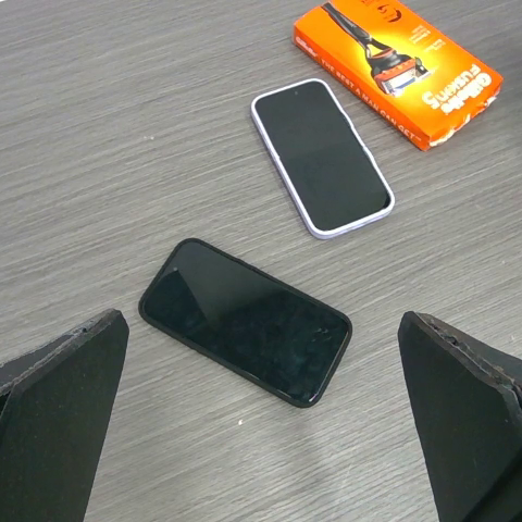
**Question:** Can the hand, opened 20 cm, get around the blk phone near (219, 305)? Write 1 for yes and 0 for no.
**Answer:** 1

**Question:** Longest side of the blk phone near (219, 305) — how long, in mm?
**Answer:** Roughly 151 mm

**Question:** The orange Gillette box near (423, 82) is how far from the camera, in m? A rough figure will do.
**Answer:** Roughly 0.42 m

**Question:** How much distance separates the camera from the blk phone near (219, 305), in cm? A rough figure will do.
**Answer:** Roughly 35 cm

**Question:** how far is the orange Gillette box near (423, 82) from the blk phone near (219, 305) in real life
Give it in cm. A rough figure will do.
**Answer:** Roughly 27 cm

